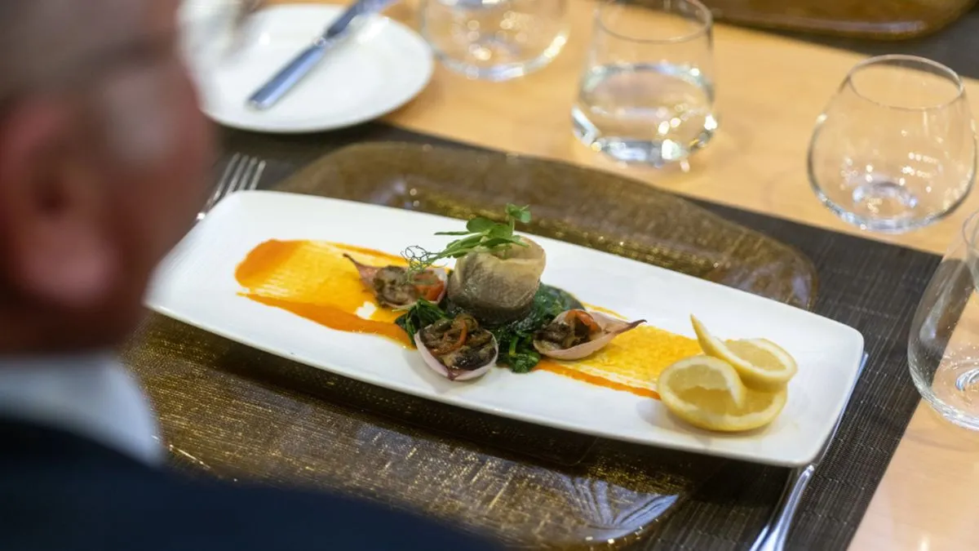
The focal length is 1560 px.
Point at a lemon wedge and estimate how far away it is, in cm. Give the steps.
Position in the image: (715, 396)
Edge pixels: (659, 379), (777, 414)
Size in the image = sqrt((777 - 659)^2 + (414 - 379)^2) = 123 px
True size: about 5.4 cm
Distance = focal length * true size / size in the image = 1560 * 5.4 / 123 = 68.5 cm
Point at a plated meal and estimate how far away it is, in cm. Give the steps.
Position in the image: (514, 323)
Edge pixels: (171, 255), (847, 397)
Size in the image = sqrt((847 - 171)^2 + (397 - 255)^2) = 691 px
True size: about 33.1 cm
Distance = focal length * true size / size in the image = 1560 * 33.1 / 691 = 74.7 cm
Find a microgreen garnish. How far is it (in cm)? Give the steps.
Position in the image: (471, 239)
Edge pixels: (408, 263), (529, 218)
Size in the image = sqrt((529 - 408)^2 + (263 - 218)^2) = 129 px
True size: about 6.2 cm
Distance = focal length * true size / size in the image = 1560 * 6.2 / 129 = 75.0 cm
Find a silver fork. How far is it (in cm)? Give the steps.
Position in the image: (235, 179)
Edge pixels: (197, 215), (259, 159)
Size in the image = sqrt((259 - 197)^2 + (215 - 159)^2) = 84 px
True size: about 4.8 cm
Distance = focal length * true size / size in the image = 1560 * 4.8 / 84 = 89.1 cm
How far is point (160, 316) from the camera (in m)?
0.77
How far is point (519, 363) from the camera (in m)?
0.73
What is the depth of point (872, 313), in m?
0.78
